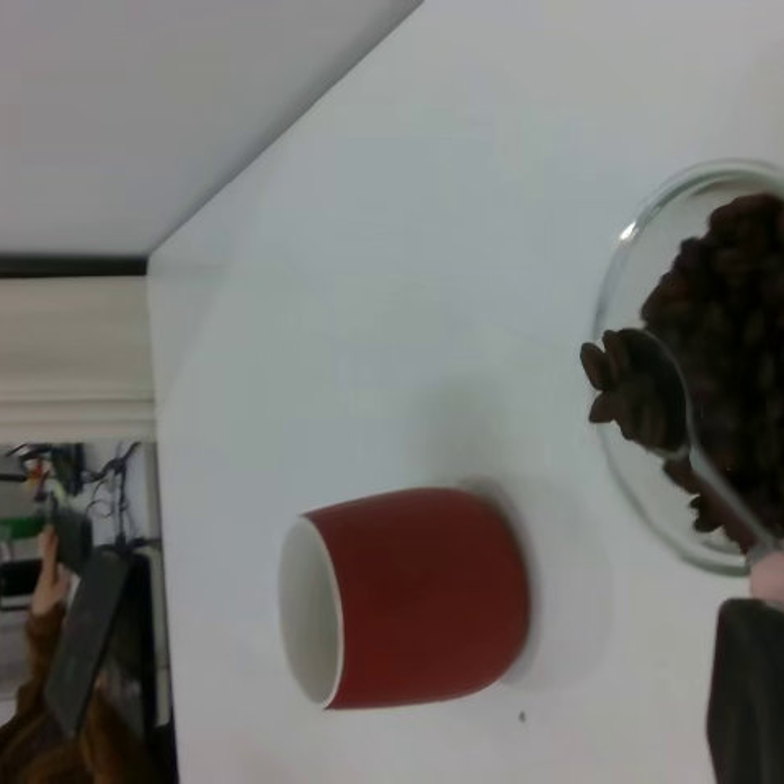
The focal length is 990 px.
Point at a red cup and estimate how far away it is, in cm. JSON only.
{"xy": [404, 596], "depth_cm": 39.1}
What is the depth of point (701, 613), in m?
0.33
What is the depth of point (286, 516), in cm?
68.3
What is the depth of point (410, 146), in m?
0.50
